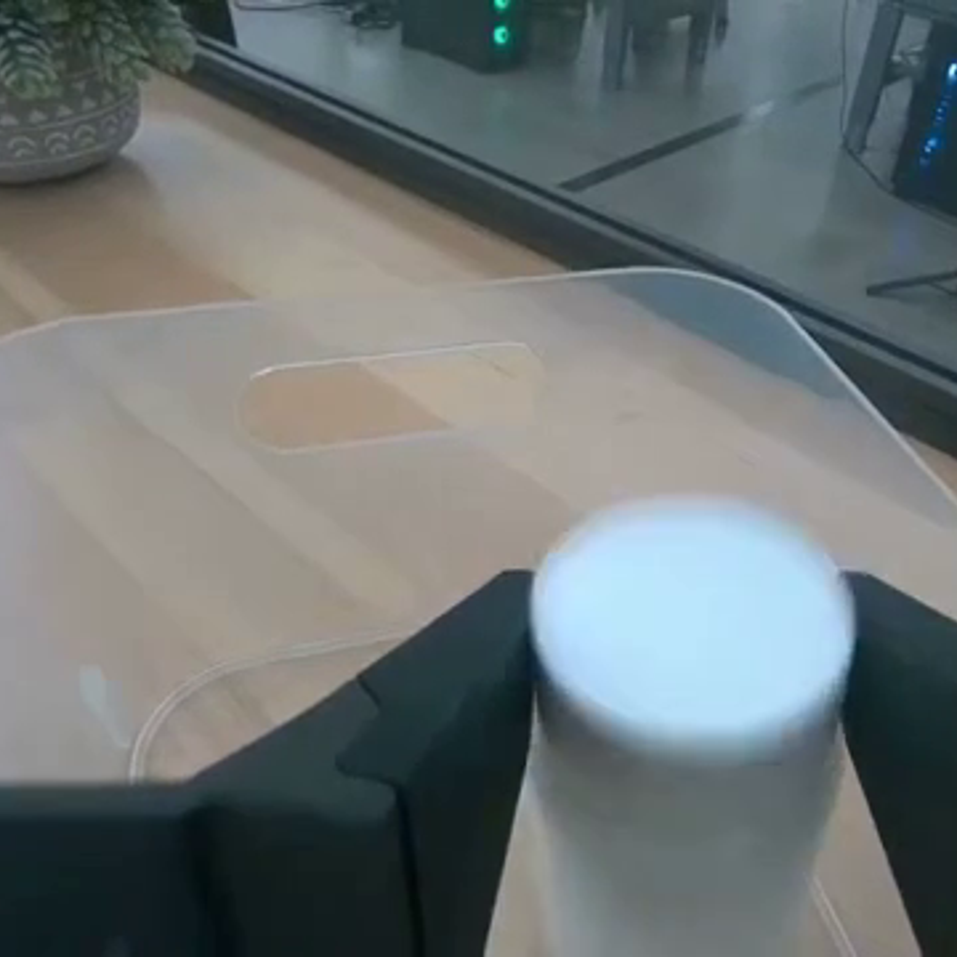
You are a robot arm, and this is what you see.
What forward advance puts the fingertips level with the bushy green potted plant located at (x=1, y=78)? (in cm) 23.0 cm
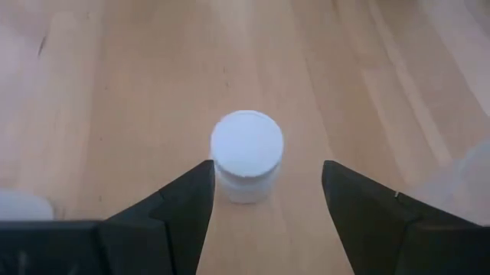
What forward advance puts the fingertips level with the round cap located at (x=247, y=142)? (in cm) 1.6 cm
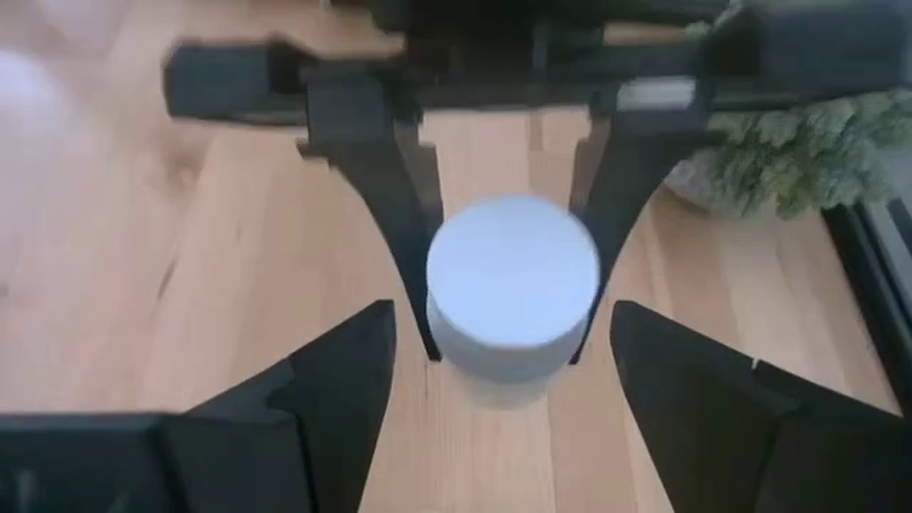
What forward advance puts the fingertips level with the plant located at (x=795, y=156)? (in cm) 16.7 cm
